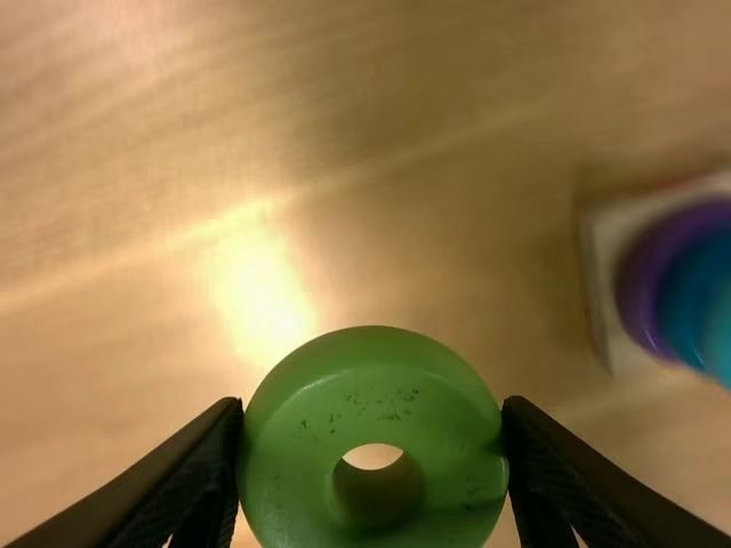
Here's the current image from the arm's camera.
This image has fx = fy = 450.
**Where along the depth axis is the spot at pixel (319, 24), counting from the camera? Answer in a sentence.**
The camera sees the spot at pixel (319, 24) at a depth of 0.17 meters.

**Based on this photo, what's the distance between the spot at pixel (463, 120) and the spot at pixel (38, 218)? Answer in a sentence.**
The straight-line distance between the spot at pixel (463, 120) and the spot at pixel (38, 218) is 0.18 meters.

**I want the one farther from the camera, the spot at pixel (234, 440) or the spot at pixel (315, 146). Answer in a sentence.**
Of the pair the spot at pixel (234, 440) and the spot at pixel (315, 146), the one farther out is the spot at pixel (315, 146).

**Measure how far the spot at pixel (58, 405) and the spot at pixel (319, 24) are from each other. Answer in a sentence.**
The straight-line distance between the spot at pixel (58, 405) and the spot at pixel (319, 24) is 0.21 meters.

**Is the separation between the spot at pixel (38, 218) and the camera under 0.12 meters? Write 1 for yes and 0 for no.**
0

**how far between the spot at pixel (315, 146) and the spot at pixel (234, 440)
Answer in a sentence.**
The spot at pixel (234, 440) lies at a distance from the spot at pixel (315, 146) of about 0.13 meters.

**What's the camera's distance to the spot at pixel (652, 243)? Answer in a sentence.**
The spot at pixel (652, 243) has a depth from the camera of 0.19 meters.

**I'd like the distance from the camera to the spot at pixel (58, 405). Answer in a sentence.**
The spot at pixel (58, 405) appears at a camera distance of 0.21 meters.

